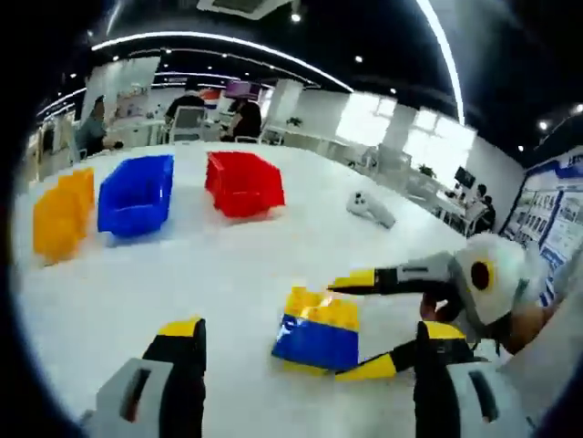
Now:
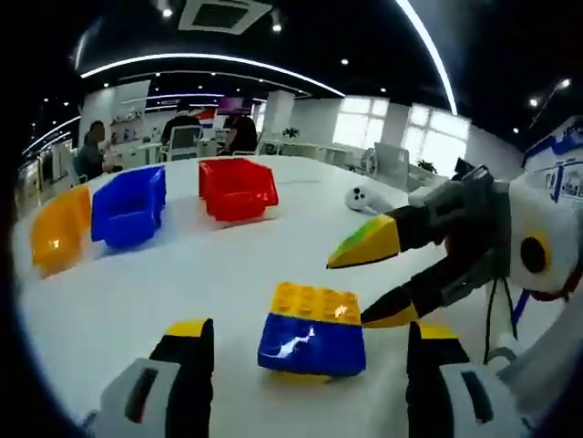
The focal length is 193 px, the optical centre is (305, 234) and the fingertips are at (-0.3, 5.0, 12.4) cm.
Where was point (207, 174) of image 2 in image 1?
[218, 171]
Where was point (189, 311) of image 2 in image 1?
[192, 311]
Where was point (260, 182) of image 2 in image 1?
[269, 183]
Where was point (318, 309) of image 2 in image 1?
[324, 315]
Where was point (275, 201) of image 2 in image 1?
[282, 202]
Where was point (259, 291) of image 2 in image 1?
[262, 296]
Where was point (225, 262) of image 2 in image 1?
[233, 261]
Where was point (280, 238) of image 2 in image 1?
[284, 240]
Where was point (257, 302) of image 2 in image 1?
[259, 307]
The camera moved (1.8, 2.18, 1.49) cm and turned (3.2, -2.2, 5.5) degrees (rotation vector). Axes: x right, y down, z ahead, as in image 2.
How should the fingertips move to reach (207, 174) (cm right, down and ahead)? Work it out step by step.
Match in image 1: (218, 171)
Lens distortion: large, but it has little effect on this depth
Without the rotation = (218, 171) rotated by (-3.2, 2.2, -5.5) degrees = (223, 192)
Disparity in y = 192 - 174 = 18 px
Pixels from centre = 192 - 234 = -42 px
Depth = (focal length * move down - pixels from centre * move ahead) / disparity = (193 * 2.18 - (-42) * 1.49) / 18 = (420.74 - (-62.58)) / 18 = 483.32 / 18 = 26.9 cm
Right of the camera ~ -15.7 cm
Down from the camera ~ -9.6 cm
From the fingertips = (right, down, depth) - fingertips = (-15.7, -9.6, 26.9) - (-0.3, 5.0, 12.4) = (-15.4, -14.6, 14.5) cm
Between the fingers? no
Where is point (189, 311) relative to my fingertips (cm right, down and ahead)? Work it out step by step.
Match in image 1: (192, 311)
Lens distortion: too large to triangulate
Depth ~ 14.0 cm
Right of the camera ~ -10.4 cm
Down from the camera ~ 6.9 cm
From the fingertips = (right, down, depth) - fingertips = (-10.4, 6.9, 14.0) - (-0.3, 5.0, 12.4) = (-10.1, 1.9, 1.6) cm
Between the fingers? no
